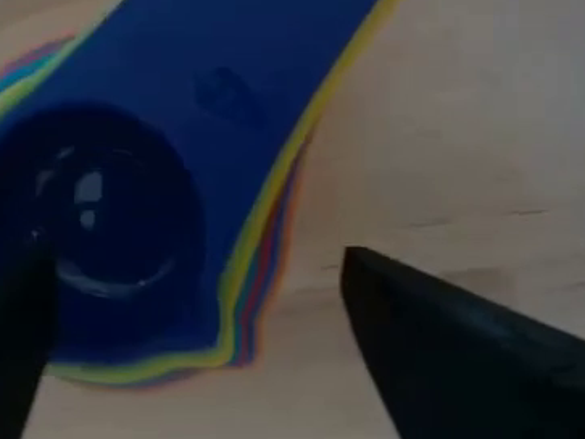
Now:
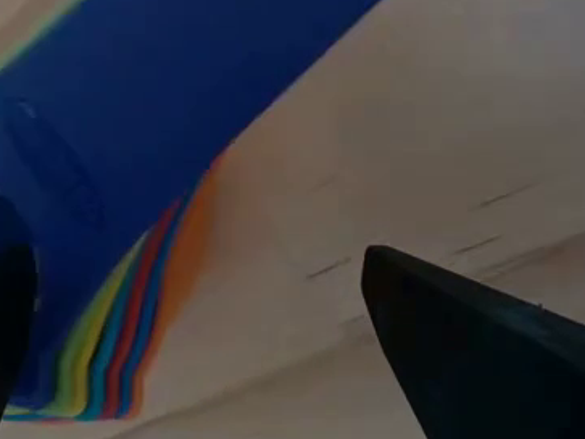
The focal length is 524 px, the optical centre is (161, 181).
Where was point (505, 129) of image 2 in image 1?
[447, 169]
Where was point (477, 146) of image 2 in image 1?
[421, 176]
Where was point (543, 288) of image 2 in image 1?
hidden
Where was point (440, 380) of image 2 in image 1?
on the gripper
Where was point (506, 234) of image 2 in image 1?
[420, 256]
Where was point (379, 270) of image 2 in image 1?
on the gripper
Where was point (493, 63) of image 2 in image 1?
[455, 112]
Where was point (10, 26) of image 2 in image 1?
out of view
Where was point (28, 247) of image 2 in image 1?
on the gripper
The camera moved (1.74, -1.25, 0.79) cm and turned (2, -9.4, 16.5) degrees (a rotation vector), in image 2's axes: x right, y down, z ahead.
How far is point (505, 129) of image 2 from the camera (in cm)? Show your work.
Same point in image 1: (447, 169)
Lens distortion: small
With the camera's turn undone = (447, 169) rotated by (-2, 9.4, -16.5) degrees = (553, 84)
Shift in x = 553 − 505 = 48 px
Pixels from centre = 553 − 161 = 392 px
Depth = (focal length × move right − pixels from centre × move ahead) / shift = (524 × 1.74 − 392 × 0.79) / 48 = (911.76 − 309.68) / 48 = 602.08 / 48 = 12.5 cm
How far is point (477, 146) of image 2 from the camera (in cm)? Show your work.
Same point in image 1: (421, 176)
Lens distortion: small
With the camera's turn undone = (421, 176) rotated by (-2, 9.4, -16.5) degrees = (526, 100)
Shift in x = 526 − 477 = 49 px
Pixels from centre = 526 − 161 = 365 px
Depth = (focal length × move right − pixels from centre × move ahead) / shift = (524 × 1.74 − 365 × 0.79) / 49 = (911.76 − 288.35) / 49 = 623.41 / 49 = 12.7 cm
